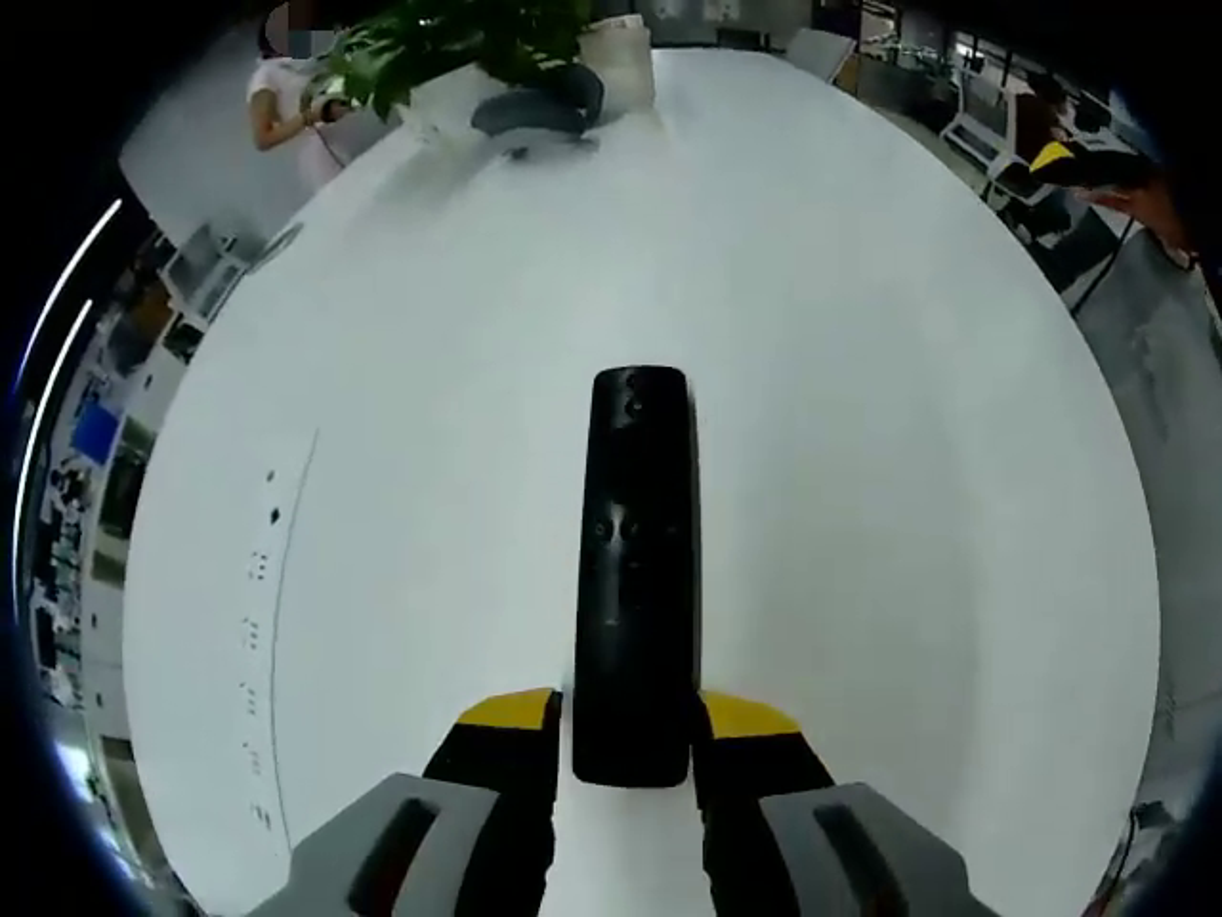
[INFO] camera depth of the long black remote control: 0.111 metres.
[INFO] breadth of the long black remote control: 0.038 metres.
